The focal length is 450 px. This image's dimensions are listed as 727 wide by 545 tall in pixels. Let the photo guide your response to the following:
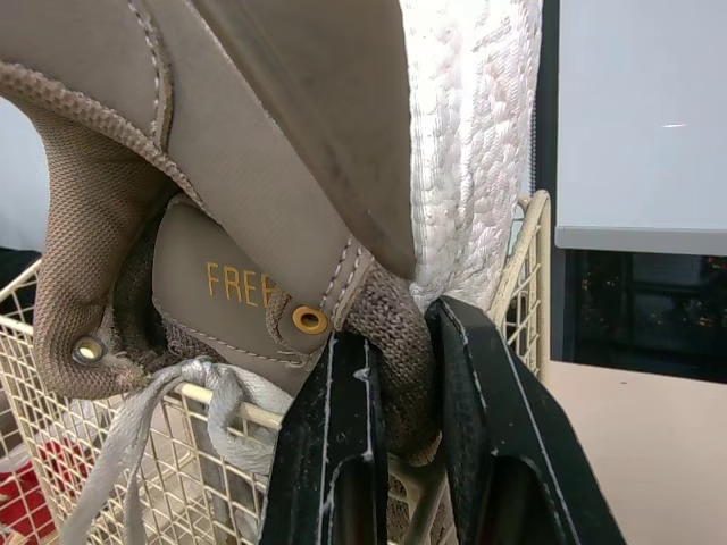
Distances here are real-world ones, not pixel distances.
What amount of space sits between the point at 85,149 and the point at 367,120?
6.0 cm

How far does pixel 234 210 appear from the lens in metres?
0.071

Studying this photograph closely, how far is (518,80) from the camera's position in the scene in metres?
0.097

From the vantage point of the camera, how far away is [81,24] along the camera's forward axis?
64 mm

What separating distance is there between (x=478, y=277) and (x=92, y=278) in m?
0.091

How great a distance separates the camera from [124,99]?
0.068 meters

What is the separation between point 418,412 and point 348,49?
0.066 meters

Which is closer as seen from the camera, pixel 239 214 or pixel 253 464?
pixel 239 214

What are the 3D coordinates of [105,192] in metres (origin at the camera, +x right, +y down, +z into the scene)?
(-0.060, -0.019, 0.102)

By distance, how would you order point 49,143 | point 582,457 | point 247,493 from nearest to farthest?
point 582,457 → point 49,143 → point 247,493

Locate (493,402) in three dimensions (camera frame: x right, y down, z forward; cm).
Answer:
(1.9, 1.8, 6.4)

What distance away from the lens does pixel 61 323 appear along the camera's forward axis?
10.1cm

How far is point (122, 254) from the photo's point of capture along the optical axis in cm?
11.1

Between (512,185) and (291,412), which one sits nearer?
(291,412)

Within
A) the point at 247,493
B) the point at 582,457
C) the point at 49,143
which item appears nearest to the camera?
the point at 582,457

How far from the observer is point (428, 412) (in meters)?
0.085

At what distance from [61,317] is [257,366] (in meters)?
0.046

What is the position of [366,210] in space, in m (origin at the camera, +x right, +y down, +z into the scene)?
(0.000, -0.011, 0.075)

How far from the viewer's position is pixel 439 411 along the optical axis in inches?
3.37

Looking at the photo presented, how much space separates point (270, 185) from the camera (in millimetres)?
69

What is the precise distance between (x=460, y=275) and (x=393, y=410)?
0.115 feet

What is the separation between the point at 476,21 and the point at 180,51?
0.180 ft

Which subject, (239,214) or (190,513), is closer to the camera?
(239,214)
